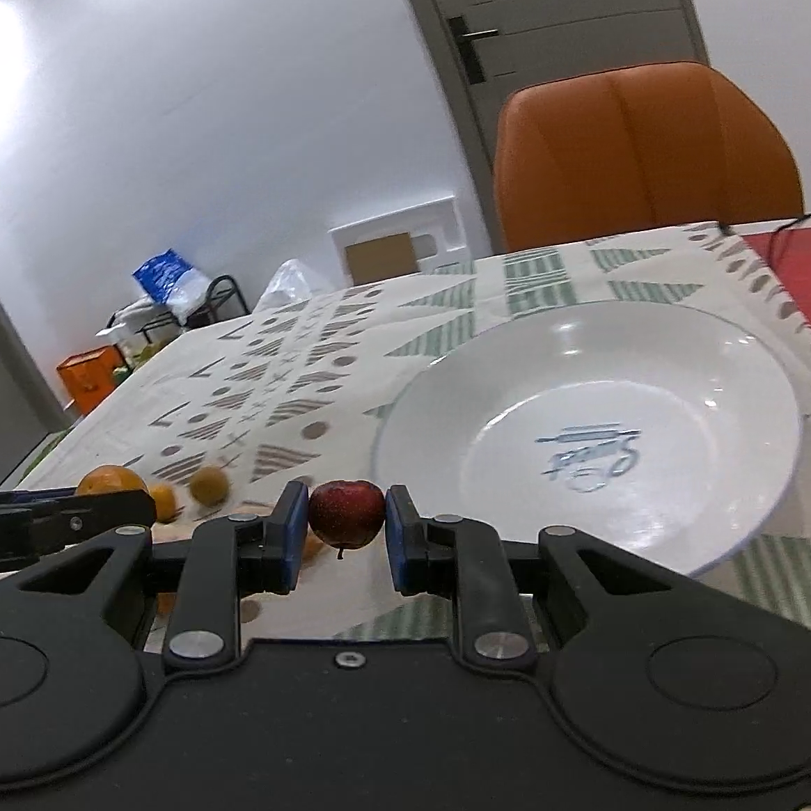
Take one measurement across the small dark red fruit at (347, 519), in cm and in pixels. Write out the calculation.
Physical size ~ 1.7 cm
Endpoints: (347, 480), (347, 549)
Apparent size = 549 - 480 = 69 px
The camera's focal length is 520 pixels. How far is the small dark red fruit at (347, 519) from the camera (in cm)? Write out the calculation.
Depth = focal length * physical size / apparent size = 520 * 1.7 / 69 = 12.8 cm
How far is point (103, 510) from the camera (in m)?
0.156
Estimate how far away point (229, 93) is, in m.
1.618
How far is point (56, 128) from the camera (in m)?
1.853
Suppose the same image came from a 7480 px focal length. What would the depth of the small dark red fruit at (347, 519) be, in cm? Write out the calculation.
Depth = focal length * physical size / apparent size = 7480 * 1.7 / 69 = 184.3 cm
